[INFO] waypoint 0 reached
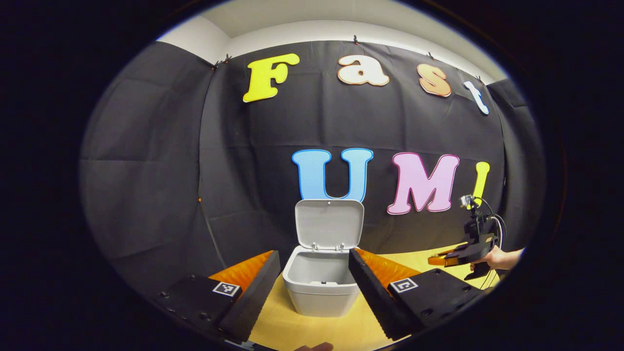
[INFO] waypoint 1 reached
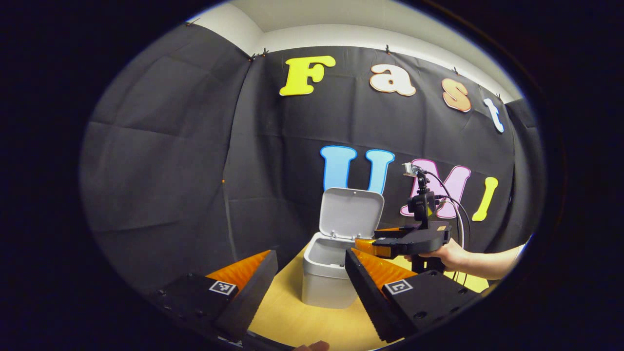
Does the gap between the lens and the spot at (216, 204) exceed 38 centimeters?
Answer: yep
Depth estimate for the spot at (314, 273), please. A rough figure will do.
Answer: 36 centimeters
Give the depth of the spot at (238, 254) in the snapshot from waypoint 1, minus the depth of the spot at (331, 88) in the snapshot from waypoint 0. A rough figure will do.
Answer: 16 centimeters
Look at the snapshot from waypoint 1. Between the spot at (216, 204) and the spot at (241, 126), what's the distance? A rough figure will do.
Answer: 46 centimeters
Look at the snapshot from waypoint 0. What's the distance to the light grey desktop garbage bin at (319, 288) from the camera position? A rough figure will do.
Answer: 29 centimeters
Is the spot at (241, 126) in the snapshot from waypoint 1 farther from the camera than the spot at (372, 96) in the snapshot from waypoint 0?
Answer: yep
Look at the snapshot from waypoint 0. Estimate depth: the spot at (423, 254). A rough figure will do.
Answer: 64 centimeters
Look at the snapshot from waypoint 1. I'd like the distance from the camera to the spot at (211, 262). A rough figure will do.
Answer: 59 centimeters
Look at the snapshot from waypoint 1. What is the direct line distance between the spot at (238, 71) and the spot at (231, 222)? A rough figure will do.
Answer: 95 centimeters
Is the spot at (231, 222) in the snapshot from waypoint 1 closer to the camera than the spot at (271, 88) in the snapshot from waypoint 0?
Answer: nope
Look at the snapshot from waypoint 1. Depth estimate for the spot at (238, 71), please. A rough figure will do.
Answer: 61 centimeters
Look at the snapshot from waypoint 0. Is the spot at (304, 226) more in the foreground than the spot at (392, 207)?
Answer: yep
